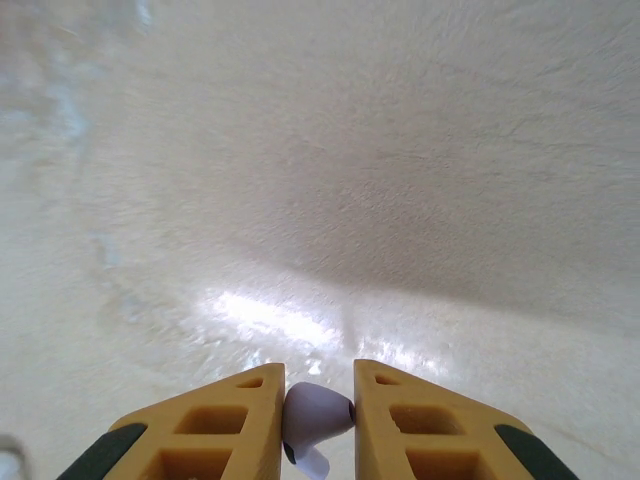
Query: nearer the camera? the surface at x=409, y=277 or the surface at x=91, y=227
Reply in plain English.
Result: It looks like the surface at x=409, y=277 is nearer.
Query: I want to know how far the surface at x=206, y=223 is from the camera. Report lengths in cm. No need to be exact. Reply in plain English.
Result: 13 centimeters or so.
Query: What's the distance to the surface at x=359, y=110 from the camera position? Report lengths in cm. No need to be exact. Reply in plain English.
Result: Roughly 11 centimeters.
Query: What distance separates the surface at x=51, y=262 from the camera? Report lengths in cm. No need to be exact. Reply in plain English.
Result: 14 centimeters, roughly.
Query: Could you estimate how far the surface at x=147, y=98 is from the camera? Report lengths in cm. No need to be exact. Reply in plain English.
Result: 12 centimeters or so.
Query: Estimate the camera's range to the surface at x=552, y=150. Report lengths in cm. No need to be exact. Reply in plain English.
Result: 10 centimeters, roughly.
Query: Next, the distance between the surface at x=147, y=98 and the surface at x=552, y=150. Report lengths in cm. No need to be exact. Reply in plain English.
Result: Best guess: 11 centimeters.
